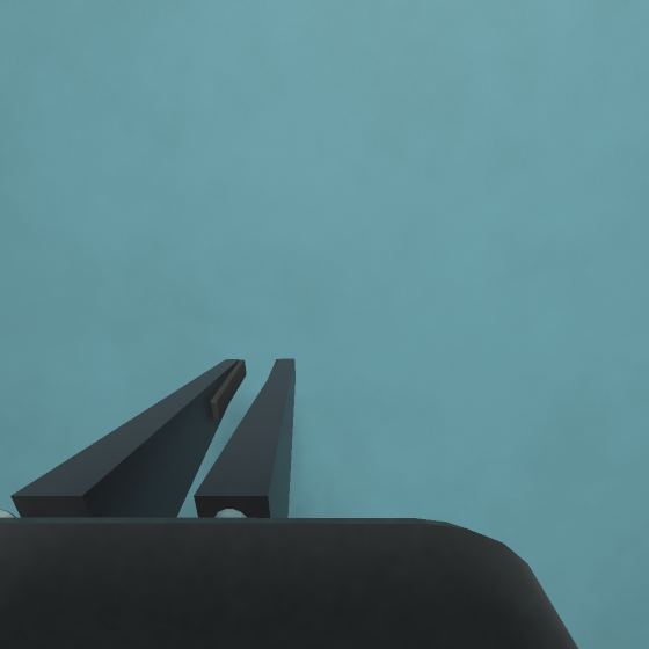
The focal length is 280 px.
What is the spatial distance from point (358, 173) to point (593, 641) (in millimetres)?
369

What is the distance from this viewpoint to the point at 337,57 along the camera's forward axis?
0.381 feet

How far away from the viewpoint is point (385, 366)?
0.507 ft

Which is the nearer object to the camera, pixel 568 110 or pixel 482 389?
pixel 568 110

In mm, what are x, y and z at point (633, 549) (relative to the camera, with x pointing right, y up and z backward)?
(203, -148, -185)

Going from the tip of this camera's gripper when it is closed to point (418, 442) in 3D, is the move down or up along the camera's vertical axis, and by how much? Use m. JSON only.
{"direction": "down", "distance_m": 0.051}

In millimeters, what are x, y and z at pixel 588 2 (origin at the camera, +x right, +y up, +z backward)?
(101, 124, -109)

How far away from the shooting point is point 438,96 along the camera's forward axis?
11.9 cm

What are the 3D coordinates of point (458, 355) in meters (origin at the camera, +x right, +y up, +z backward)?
(0.072, -0.016, -0.151)

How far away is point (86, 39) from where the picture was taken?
117 millimetres

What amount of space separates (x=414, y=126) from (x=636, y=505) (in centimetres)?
25.7

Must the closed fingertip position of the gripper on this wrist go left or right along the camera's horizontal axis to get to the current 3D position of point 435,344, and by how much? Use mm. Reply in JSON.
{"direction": "right", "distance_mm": 87}

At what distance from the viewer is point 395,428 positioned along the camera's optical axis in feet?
0.543

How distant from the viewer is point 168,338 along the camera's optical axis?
0.154m

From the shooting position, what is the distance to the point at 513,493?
176mm

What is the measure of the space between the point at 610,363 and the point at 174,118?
0.806 ft

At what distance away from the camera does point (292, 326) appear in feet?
0.492

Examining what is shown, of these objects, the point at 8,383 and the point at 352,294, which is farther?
the point at 8,383

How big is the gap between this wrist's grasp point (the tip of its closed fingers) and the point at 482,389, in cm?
12.1

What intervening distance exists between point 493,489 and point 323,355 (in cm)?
13.8

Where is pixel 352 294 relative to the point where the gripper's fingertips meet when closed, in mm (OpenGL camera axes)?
(43, 34, -18)

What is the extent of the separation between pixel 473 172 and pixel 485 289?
2.14 inches

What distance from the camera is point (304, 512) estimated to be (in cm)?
18.6

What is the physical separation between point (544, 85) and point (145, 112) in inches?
6.68

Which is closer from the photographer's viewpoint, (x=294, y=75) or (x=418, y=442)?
(x=294, y=75)
